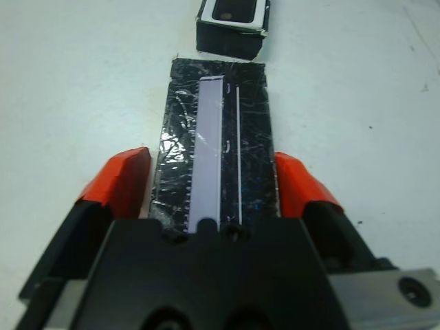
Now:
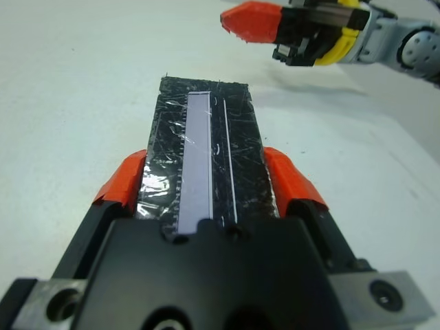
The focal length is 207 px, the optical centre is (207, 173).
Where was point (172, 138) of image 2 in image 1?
moved
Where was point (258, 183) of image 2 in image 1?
moved
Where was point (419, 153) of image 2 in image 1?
out of view
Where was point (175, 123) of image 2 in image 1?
moved
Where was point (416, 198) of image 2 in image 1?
[410, 47]
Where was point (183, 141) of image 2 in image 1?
moved
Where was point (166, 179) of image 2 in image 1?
moved
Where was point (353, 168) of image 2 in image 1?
[364, 18]
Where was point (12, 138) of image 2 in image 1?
out of view
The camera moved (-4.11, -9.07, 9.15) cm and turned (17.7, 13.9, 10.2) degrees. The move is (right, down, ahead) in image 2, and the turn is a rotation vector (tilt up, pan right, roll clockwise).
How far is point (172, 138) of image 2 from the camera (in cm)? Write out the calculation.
Match in image 1: it moved, so can't triangulate
Estimated depth ≈ 11.6 cm
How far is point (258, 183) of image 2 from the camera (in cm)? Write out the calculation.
Match in image 1: it moved, so can't triangulate
Estimated depth ≈ 10.3 cm
